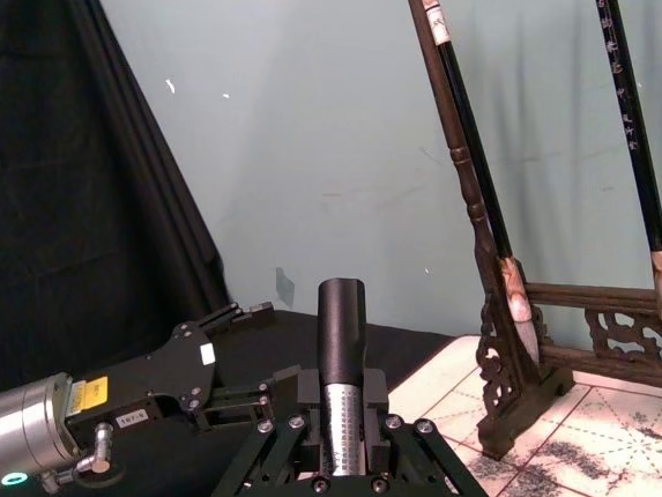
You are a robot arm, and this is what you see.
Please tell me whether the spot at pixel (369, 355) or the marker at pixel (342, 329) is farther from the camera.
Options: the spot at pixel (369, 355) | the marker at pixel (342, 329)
the spot at pixel (369, 355)
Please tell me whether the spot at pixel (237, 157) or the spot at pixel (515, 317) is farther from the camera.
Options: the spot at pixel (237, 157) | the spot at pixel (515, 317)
the spot at pixel (237, 157)
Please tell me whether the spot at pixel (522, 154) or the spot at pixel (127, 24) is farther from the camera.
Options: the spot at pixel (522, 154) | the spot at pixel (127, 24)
the spot at pixel (127, 24)
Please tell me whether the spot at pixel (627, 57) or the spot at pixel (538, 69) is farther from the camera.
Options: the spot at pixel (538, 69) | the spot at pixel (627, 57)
the spot at pixel (538, 69)
